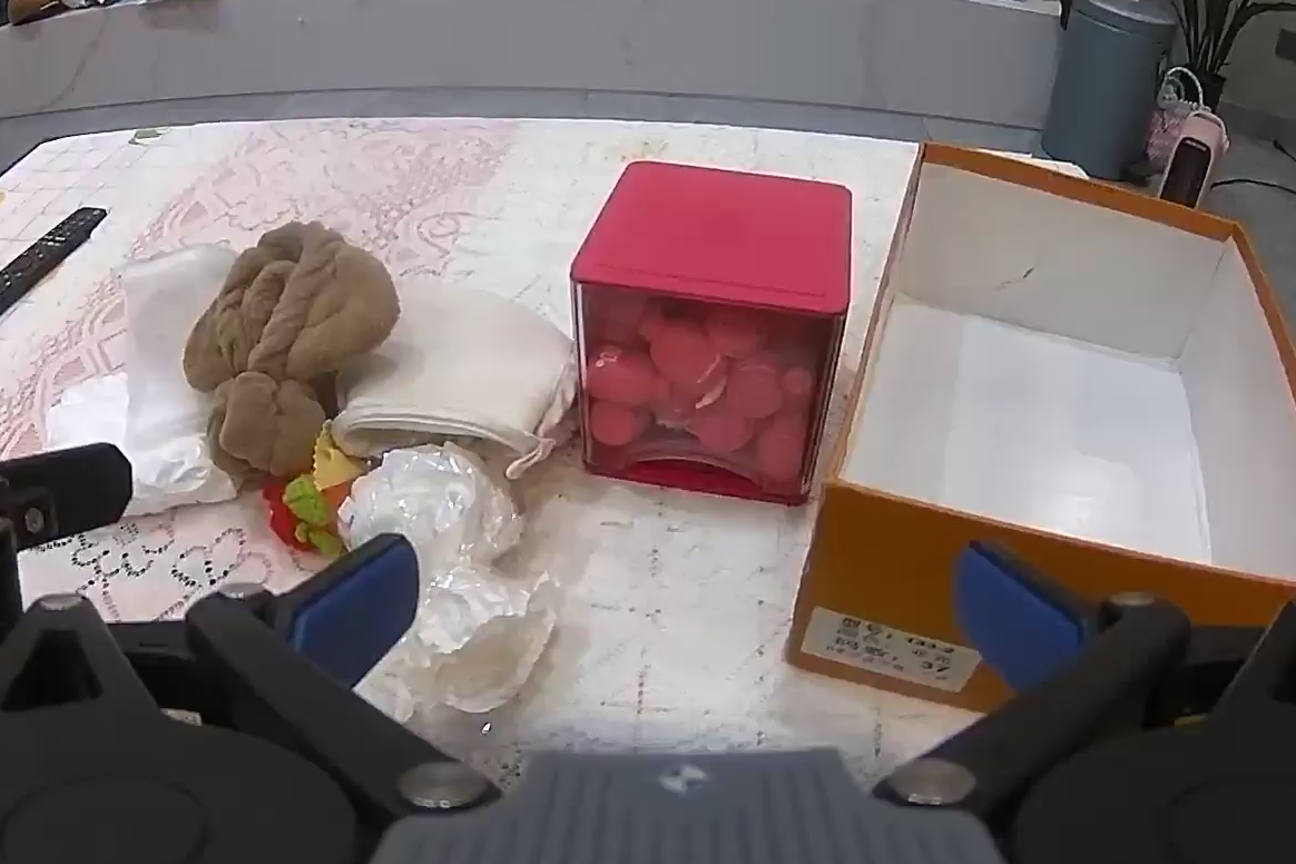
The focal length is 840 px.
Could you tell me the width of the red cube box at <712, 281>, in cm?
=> approximately 11.3 cm
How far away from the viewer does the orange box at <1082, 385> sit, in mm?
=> approximately 468 mm
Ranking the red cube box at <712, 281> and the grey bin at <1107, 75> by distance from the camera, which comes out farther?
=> the grey bin
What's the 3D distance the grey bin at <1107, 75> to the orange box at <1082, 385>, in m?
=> approximately 1.371 m
